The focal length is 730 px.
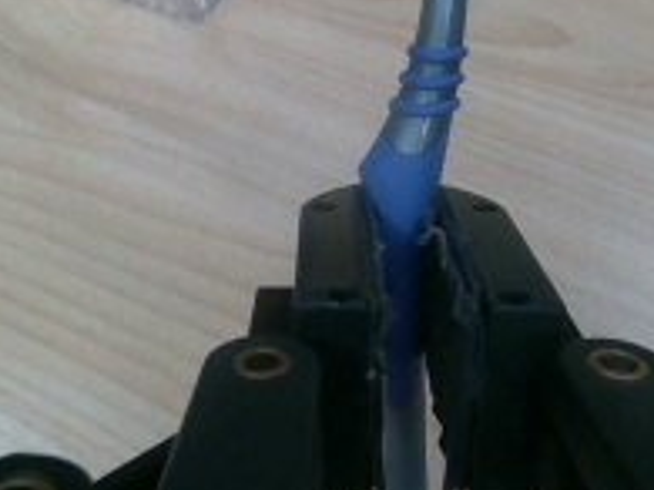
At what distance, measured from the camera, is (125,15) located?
230mm

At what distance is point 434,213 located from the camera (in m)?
0.105

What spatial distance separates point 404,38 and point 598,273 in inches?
3.56

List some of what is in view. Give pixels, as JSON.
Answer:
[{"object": "toothbrush", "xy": [427, 18]}]

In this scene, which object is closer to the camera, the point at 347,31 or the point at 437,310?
the point at 437,310

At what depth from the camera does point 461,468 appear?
83 millimetres

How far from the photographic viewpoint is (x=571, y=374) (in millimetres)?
72

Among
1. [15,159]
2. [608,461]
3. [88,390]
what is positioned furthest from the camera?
[15,159]

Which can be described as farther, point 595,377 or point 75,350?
point 75,350

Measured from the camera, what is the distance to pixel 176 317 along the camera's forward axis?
0.198 metres

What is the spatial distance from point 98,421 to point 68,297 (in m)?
0.035

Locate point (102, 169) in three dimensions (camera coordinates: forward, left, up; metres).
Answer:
(0.213, 0.066, 0.022)

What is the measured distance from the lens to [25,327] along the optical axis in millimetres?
199

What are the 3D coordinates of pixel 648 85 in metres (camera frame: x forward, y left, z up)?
(0.214, -0.095, 0.047)

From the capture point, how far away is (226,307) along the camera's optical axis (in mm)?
198

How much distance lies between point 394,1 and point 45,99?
0.112m

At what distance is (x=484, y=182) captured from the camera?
0.677ft
